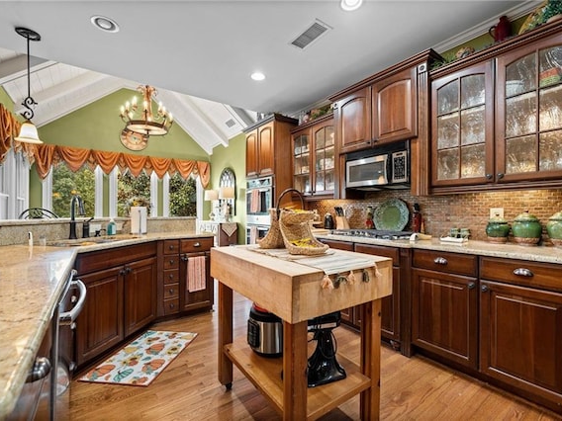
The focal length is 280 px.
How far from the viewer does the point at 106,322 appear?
237 cm

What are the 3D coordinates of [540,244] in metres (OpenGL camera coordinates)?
(1.97, -0.26, -2.07)

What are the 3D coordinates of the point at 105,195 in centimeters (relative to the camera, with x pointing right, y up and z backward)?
(-415, 36, -694)

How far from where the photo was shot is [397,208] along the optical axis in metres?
3.12

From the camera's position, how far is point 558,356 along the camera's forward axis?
1.58m

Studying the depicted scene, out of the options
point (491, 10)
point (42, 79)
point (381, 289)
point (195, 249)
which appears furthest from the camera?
point (42, 79)

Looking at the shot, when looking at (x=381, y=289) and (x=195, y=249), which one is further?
(x=195, y=249)

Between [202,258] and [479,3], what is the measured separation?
3.47m

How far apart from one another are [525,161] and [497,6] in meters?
1.28

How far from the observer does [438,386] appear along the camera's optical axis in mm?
1928

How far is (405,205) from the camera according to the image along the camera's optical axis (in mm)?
3041

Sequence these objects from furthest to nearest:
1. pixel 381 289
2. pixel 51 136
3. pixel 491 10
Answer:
pixel 51 136 → pixel 491 10 → pixel 381 289

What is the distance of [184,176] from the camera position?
775cm

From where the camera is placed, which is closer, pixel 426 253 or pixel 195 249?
pixel 426 253

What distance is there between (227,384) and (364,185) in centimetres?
225

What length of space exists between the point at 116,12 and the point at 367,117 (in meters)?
2.40

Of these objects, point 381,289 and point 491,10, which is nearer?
point 381,289

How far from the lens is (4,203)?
14.4 ft

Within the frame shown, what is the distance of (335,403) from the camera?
1.40 m

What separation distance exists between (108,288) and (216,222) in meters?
4.58

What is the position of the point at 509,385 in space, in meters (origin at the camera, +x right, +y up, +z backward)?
(1.52, -1.17, -1.83)

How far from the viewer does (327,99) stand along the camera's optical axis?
4.08 metres

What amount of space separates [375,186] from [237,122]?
4.20 m
